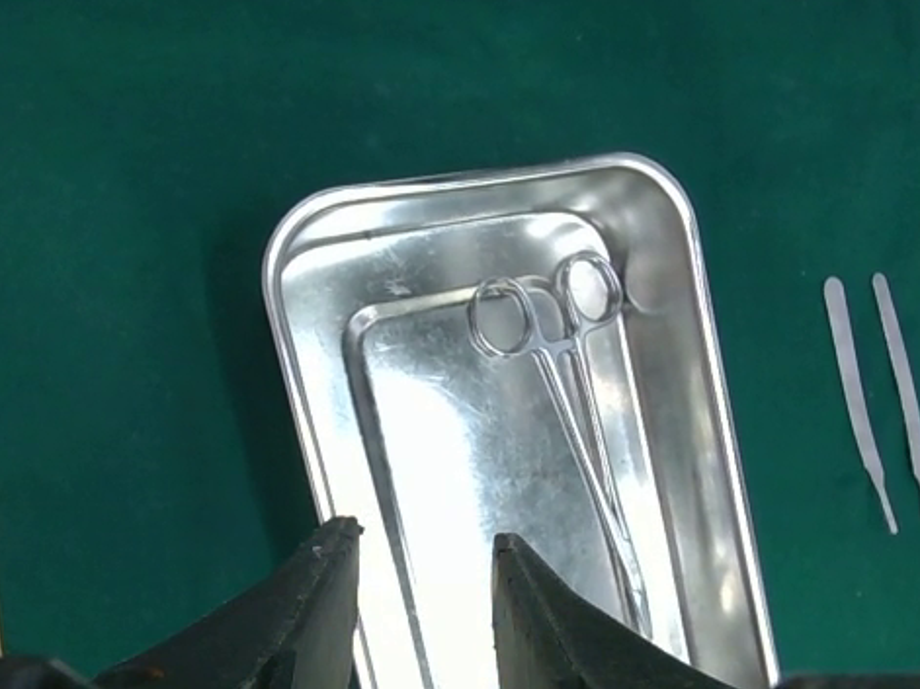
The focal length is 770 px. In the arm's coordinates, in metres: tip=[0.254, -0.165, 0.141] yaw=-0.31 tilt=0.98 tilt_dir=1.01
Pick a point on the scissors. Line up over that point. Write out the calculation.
Scissors: at (545, 346)
Where the gripper would land: (299, 518)
Offset right in the picture ~ 0.095 m
Offset up in the picture ~ 0.069 m
Picture right, in the arm's axes = (cos(yaw), sin(yaw)) = (cos(-0.31), sin(-0.31)) = (0.952, -0.305)
Picture up, in the arm's axes = (-sin(yaw), cos(yaw)) = (0.305, 0.952)
Move = offset right * picture right + offset up * picture up = 0.095 * (0.952, -0.305) + 0.069 * (0.305, 0.952) = (0.111, 0.037) m
New position = tip + move = (0.254, -0.165) + (0.111, 0.037) = (0.365, -0.128) m
Distance to move = sqrt(0.111**2 + 0.037**2) = 0.117 m
Lined up already (within 0.02 m)? 0.117 >= 0.02, so no
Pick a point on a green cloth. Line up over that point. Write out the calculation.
Green cloth: at (125, 129)
Where the gripper would land: (299, 518)
Offset right in the picture ~ -0.063 m
Offset up in the picture ~ 0.126 m
Picture right, in the arm's axes = (cos(yaw), sin(yaw)) = (cos(-0.31), sin(-0.31)) = (0.952, -0.305)
Picture up, in the arm's axes = (-sin(yaw), cos(yaw)) = (0.305, 0.952)
Move = offset right * picture right + offset up * picture up = -0.063 * (0.952, -0.305) + 0.126 * (0.305, 0.952) = (-0.022, 0.139) m
New position = tip + move = (0.254, -0.165) + (-0.022, 0.139) = (0.232, -0.026) m
Distance to move = sqrt((-0.022)**2 + 0.139**2) = 0.141 m
Lined up already (within 0.02 m)? 0.141 >= 0.02, so no
